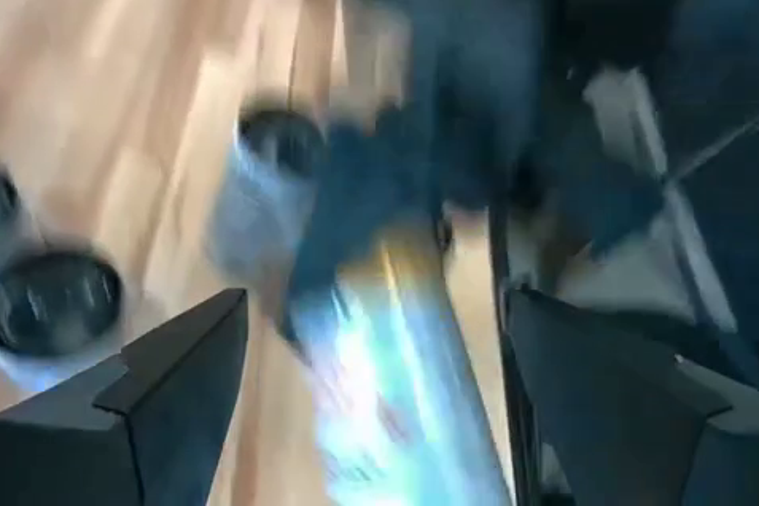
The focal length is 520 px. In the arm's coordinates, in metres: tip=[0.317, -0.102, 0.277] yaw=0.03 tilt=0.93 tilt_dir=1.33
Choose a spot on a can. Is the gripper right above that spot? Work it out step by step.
Can: at (385, 363)
Spot straight below the gripper: (212, 462)
Gap right in the picture: about 0.020 m
Gap up in the picture: about 0.004 m
Picture right, in the arm's axes = (cos(yaw), sin(yaw)) = (cos(0.03), sin(0.03)) = (1.000, 0.030)
Picture up, in the arm's axes = (-sin(yaw), cos(yaw)) = (-0.030, 1.000)
Move = gap right * picture right + gap up * picture up = 0.020 * (1.000, 0.030) + 0.004 * (-0.030, 1.000) = (0.020, 0.005) m
Goal = tip + move = (0.317, -0.102) + (0.020, 0.005) = (0.337, -0.097) m
Length of the move = sqrt(0.020^2 + 0.005^2) = 0.021 m
Lined up (within 0.02 m)? 0.021 >= 0.02, so no
